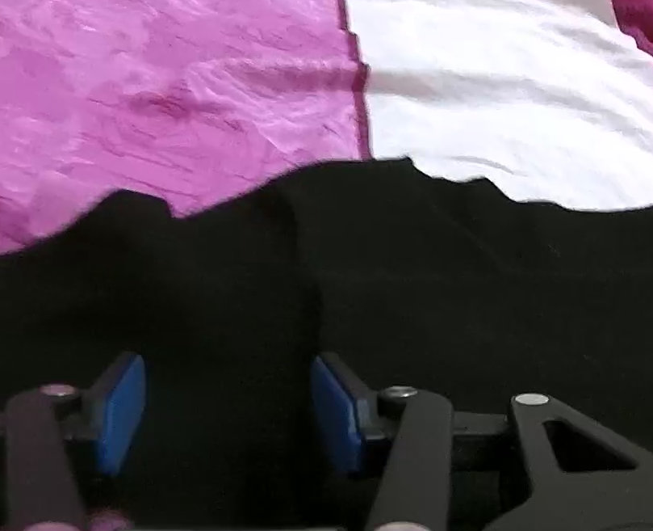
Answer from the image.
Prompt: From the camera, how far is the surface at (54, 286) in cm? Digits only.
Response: 23.4

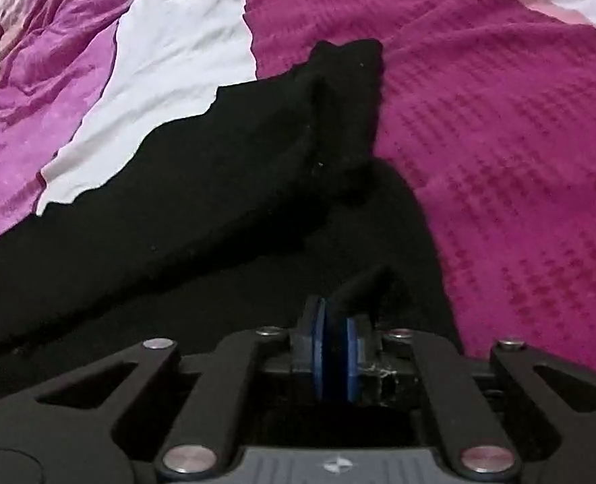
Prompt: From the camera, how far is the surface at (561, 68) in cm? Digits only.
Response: 20.2

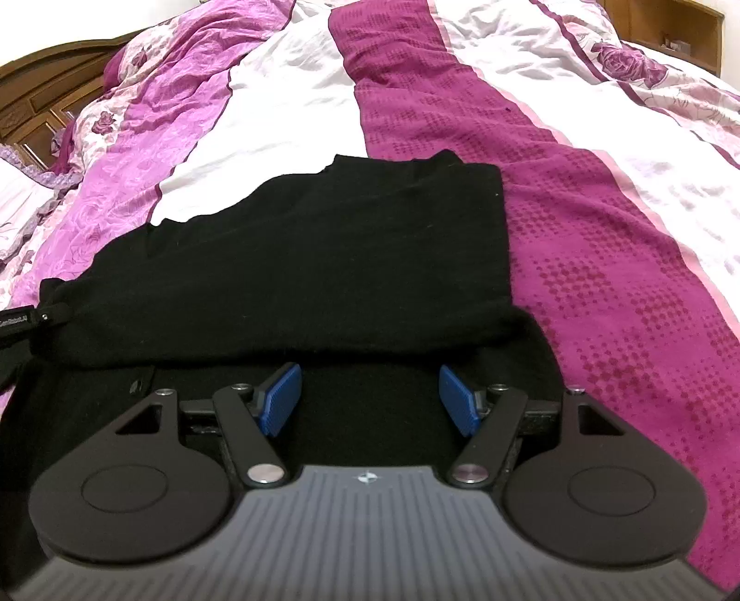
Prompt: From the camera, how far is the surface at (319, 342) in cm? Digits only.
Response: 17.1

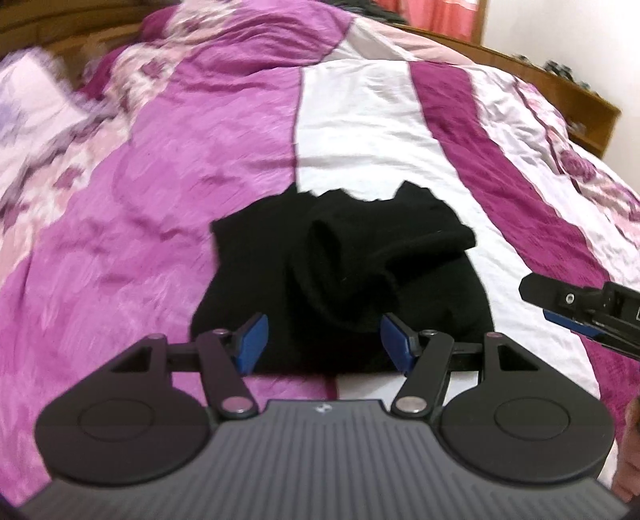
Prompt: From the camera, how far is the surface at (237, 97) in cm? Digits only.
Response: 71.0

